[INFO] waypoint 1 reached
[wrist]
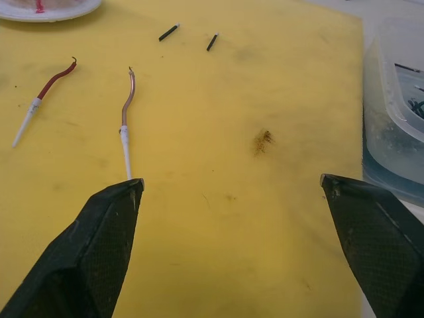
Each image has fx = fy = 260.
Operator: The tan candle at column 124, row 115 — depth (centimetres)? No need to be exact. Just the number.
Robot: 18
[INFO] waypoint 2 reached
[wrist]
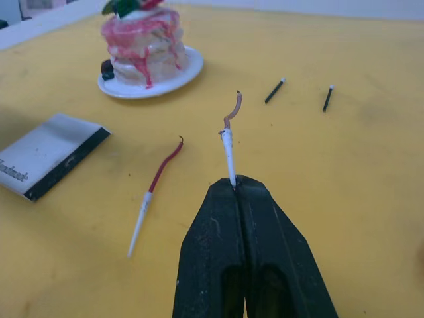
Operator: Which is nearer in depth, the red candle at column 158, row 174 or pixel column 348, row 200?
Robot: pixel column 348, row 200
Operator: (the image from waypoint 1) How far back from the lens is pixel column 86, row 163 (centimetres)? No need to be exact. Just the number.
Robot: 15
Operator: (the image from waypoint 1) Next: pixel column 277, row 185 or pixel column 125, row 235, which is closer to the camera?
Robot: pixel column 125, row 235
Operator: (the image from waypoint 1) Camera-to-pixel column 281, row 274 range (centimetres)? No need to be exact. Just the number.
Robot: 12
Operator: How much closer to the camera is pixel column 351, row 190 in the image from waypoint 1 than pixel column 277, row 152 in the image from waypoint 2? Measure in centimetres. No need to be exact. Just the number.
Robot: 11
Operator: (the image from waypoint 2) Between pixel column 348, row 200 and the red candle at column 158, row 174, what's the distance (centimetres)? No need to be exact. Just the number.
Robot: 13
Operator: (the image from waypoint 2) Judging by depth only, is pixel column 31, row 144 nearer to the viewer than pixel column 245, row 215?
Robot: No
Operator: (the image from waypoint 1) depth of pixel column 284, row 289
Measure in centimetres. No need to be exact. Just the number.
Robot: 12
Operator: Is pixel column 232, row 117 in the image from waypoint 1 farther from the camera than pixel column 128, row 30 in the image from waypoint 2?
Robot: No
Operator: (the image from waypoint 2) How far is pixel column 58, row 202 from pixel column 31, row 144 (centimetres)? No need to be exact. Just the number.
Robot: 8
